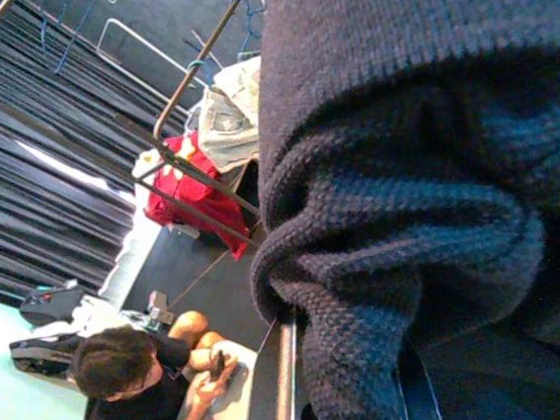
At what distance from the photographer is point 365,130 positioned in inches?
2.27

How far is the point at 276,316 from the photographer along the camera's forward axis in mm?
79

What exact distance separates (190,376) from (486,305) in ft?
3.69

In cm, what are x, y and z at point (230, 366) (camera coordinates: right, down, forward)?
(-11.9, 38.0, 98.6)

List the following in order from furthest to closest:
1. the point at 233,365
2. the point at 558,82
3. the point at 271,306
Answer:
the point at 233,365 > the point at 271,306 > the point at 558,82

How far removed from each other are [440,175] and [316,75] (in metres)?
0.02

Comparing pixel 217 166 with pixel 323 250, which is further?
pixel 217 166

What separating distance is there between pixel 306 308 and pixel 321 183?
2.1 centimetres

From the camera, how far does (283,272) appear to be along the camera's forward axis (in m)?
0.07

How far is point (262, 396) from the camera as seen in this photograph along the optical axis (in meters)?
0.07

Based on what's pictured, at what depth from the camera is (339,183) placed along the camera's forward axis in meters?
0.06

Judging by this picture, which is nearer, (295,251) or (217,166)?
(295,251)

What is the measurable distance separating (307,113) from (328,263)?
2.3cm

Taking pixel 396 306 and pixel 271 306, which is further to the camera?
pixel 271 306

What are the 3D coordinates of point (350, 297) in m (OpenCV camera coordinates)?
(0.011, 0.013, 0.061)

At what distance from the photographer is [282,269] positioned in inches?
2.89

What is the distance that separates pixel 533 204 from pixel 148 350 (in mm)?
1064

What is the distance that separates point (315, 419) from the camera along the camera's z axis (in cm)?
6.1

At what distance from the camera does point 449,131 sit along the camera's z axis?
0.218 ft

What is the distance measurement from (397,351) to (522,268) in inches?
0.87

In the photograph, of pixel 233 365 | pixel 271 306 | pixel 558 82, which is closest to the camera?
pixel 558 82

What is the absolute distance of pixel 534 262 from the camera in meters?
0.06

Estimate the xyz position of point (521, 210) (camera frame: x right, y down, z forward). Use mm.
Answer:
(38, 0, 63)
